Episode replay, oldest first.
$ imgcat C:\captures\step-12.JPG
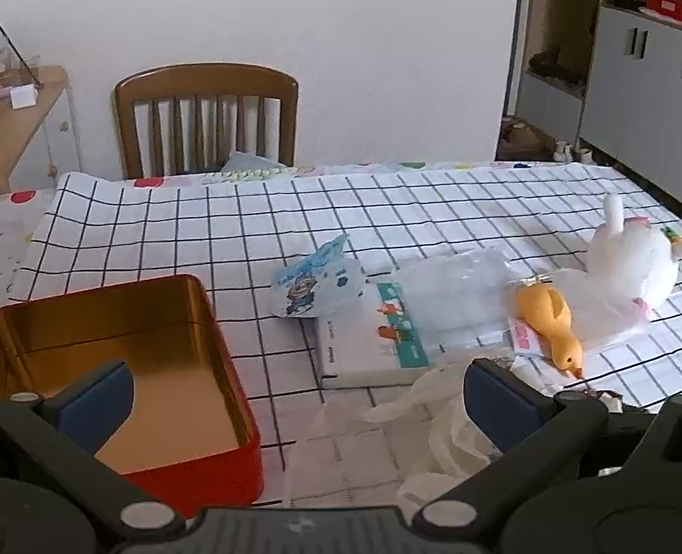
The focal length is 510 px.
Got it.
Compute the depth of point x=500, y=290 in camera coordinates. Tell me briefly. About 49.9cm from the camera.
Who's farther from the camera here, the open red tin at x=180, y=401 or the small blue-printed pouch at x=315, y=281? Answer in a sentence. The small blue-printed pouch is further away.
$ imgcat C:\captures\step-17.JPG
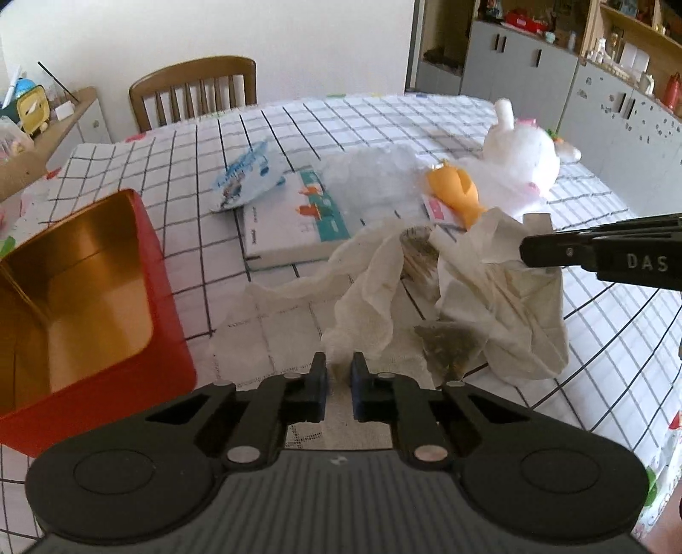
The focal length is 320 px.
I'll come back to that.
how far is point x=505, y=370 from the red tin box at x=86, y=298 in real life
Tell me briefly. About 35.1cm apart.
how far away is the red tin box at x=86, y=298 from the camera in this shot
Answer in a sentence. I'd say 22.7cm.
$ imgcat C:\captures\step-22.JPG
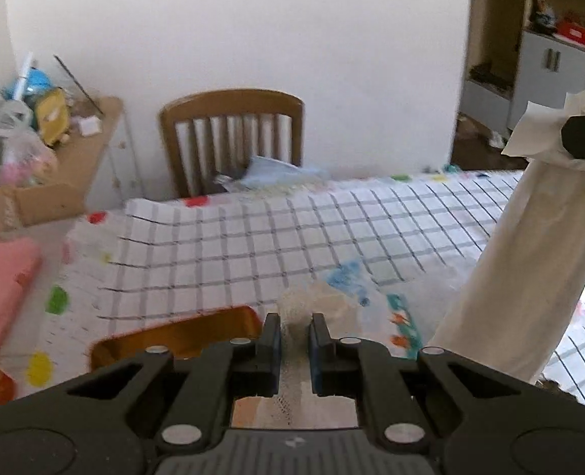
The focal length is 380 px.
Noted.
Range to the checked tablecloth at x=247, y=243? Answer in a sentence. The depth is 55.6cm.
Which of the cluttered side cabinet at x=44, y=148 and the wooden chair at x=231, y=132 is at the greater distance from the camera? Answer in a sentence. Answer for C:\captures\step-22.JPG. It's the wooden chair.
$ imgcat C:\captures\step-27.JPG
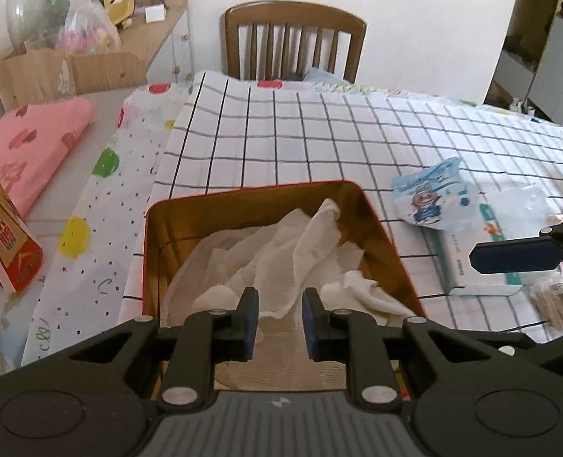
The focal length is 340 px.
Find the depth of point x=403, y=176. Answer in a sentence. Its depth is about 38.1cm.
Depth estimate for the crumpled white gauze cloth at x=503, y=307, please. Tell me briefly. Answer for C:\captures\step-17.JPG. Looks like 18.6cm.
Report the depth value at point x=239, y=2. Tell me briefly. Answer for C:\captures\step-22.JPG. Estimated at 99.0cm.
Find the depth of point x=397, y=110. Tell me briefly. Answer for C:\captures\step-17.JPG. About 50.2cm from the camera.
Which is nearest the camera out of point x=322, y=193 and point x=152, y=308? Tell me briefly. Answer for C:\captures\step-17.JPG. Point x=152, y=308, by the look of it.
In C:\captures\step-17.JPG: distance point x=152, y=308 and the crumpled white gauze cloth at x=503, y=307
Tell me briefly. approx 21.1cm
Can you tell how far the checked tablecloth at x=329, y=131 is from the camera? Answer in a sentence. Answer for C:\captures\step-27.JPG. I'd say 44.4cm.
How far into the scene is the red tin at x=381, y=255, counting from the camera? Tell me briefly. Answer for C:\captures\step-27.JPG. Approximately 25.8cm.
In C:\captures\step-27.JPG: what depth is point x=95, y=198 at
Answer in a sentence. It's about 33.9cm away.
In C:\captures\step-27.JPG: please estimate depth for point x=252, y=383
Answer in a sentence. It's 20.8cm away.
